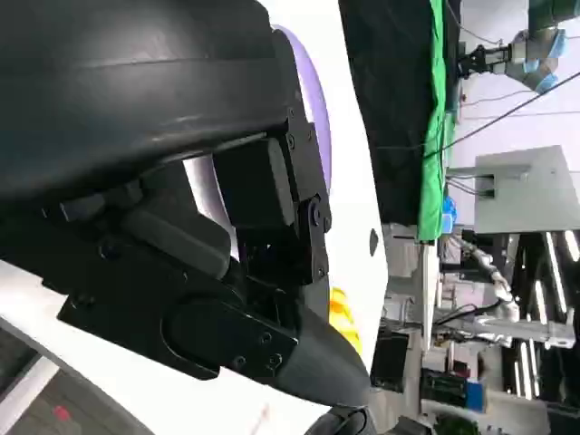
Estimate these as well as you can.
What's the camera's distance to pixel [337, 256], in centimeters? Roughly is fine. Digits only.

50

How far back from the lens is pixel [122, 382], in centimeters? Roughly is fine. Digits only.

19

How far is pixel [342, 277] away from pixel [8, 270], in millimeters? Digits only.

425

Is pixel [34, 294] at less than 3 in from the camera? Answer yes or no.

no

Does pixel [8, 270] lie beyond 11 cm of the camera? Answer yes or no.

yes

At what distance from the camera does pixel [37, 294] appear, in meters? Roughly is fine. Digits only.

0.15

